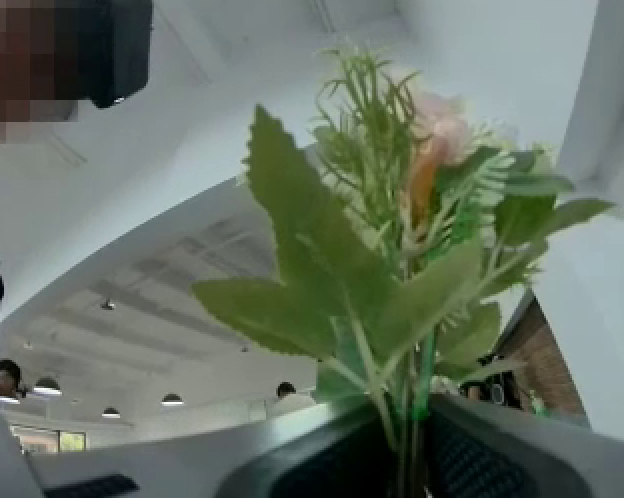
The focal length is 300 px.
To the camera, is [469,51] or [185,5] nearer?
[469,51]

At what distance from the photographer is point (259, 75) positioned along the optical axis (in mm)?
1760

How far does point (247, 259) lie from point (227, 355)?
3.946m

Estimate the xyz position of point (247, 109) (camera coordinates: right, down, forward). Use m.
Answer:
(-0.384, -0.754, 1.629)

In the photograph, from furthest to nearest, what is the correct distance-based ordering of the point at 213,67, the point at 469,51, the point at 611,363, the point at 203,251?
the point at 203,251, the point at 213,67, the point at 469,51, the point at 611,363

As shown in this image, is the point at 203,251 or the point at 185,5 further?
the point at 203,251

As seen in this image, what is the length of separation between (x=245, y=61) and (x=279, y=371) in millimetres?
6134

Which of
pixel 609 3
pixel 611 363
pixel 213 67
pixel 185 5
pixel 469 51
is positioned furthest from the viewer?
pixel 213 67

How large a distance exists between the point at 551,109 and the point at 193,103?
210.2 centimetres

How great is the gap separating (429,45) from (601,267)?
1261 millimetres

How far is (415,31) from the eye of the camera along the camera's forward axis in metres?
1.325

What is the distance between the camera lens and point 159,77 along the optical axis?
2038 millimetres

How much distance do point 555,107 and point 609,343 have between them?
0.540 m

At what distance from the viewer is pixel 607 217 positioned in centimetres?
50.4

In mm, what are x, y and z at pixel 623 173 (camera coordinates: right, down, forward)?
(691, -182, 433)

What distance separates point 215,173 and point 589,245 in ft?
4.985

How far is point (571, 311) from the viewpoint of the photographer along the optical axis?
1.929 ft

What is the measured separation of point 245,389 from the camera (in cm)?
675.3

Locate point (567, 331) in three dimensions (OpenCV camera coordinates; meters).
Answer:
(0.721, 0.254, 0.648)

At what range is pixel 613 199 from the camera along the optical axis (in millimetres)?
497

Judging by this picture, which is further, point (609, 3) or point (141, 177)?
point (141, 177)

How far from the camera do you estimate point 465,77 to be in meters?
0.905

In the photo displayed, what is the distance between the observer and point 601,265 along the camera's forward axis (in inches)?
18.67
